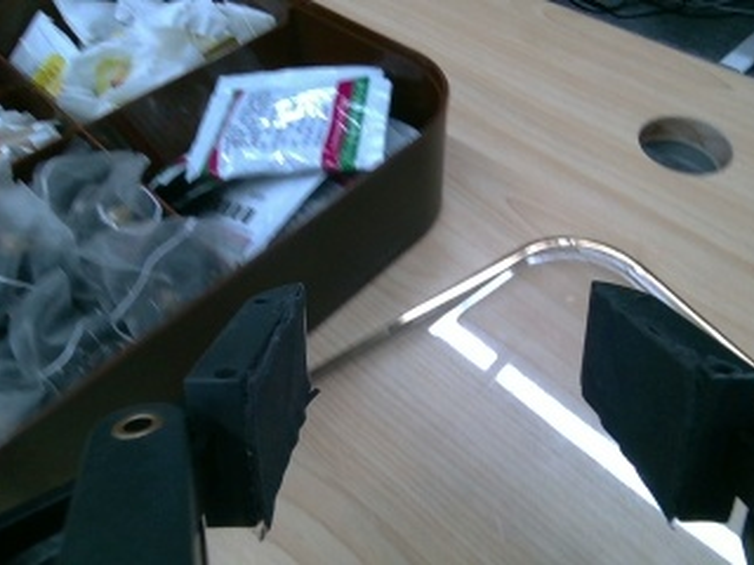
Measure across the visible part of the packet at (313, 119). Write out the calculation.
Real span ≈ 8.3 cm
Endpoints: (200, 126), (386, 116)
Span in the image = √((386 - 200)² + (126 - 116)²) = 186 px
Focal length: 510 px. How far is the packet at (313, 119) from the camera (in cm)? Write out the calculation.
Depth = focal length · real span / span in the image = 510 · 8.3 / 186 = 22.8 cm
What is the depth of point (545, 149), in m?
0.287
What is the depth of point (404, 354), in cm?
21.5
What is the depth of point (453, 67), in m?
0.335
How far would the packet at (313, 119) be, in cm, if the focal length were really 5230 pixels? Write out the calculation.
Depth = focal length · real span / span in the image = 5230 · 8.3 / 186 = 233.4 cm
